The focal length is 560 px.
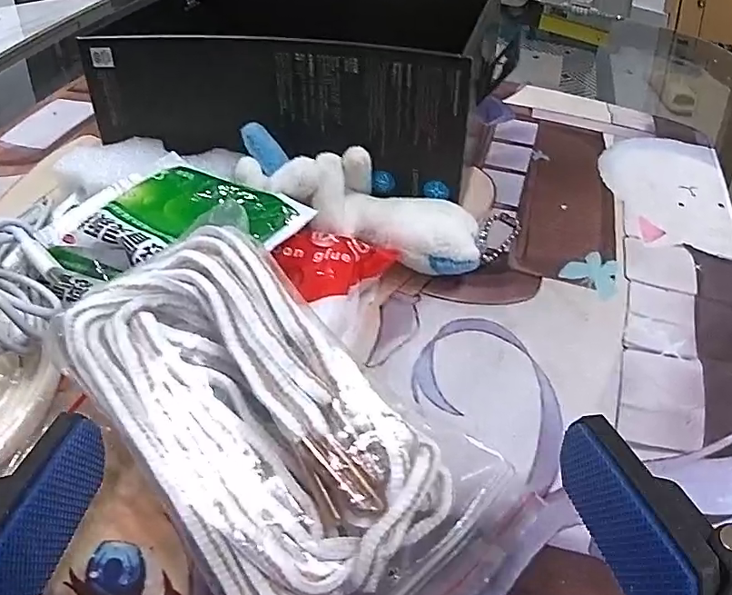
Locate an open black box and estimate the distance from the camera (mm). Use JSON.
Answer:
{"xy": [279, 64], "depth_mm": 194}

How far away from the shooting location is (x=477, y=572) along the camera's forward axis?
126mm

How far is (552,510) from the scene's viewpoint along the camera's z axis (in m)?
0.138

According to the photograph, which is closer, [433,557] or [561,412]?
[433,557]

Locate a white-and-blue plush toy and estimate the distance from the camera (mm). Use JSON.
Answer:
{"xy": [370, 205], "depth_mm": 198}

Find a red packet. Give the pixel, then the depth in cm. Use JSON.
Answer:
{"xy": [332, 262], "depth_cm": 17.5}

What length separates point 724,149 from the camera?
1.024ft

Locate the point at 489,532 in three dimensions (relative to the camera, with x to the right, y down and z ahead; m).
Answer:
(0.032, 0.061, 0.134)

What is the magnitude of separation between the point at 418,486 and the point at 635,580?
0.055m

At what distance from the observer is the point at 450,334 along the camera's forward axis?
0.185m

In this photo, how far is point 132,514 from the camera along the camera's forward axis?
135 millimetres

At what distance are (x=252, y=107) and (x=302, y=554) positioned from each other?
0.168 metres

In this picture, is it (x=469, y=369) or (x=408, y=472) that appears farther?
(x=469, y=369)

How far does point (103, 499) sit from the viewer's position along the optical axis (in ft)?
0.452

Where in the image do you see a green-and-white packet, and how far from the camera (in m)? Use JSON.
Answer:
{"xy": [180, 209], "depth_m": 0.184}

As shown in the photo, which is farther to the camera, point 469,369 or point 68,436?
point 469,369

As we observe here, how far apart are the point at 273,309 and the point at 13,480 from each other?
0.236 ft

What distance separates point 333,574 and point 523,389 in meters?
0.087

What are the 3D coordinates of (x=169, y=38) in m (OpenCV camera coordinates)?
(-0.079, -0.105, 0.198)

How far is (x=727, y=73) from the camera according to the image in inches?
17.49

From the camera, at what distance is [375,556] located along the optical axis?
0.372ft
